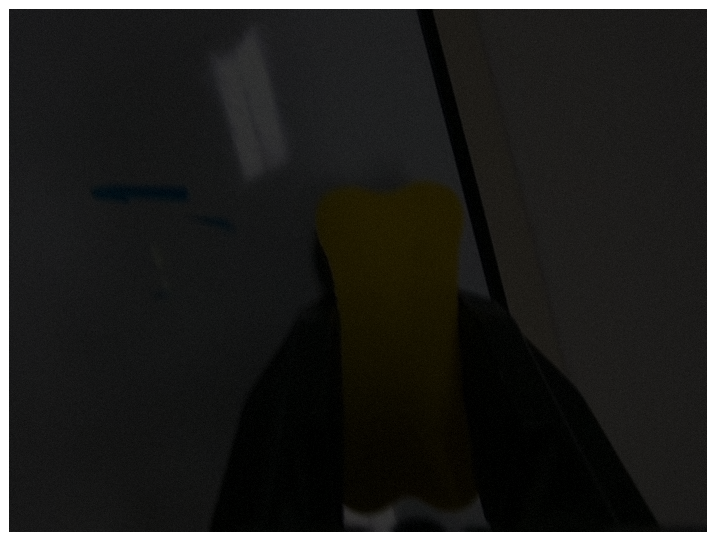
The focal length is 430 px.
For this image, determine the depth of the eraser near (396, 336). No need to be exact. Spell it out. three inches
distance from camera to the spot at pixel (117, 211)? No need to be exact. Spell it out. four inches
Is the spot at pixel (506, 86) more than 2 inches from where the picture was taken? yes
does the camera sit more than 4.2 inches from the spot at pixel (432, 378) no
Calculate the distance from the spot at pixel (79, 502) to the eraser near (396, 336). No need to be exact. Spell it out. three inches
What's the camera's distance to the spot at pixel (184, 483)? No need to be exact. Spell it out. four inches
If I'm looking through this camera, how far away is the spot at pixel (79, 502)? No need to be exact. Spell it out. four inches
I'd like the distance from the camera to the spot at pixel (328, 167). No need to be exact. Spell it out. four inches
